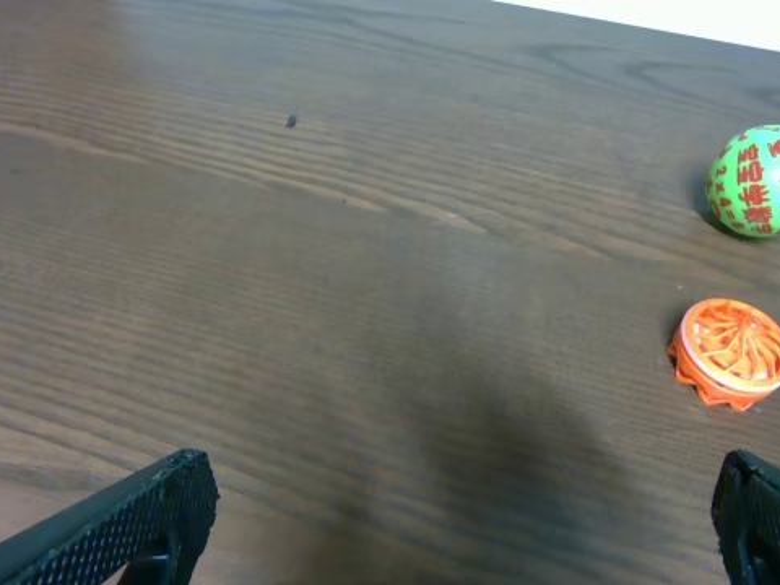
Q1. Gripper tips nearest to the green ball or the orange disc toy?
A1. The orange disc toy.

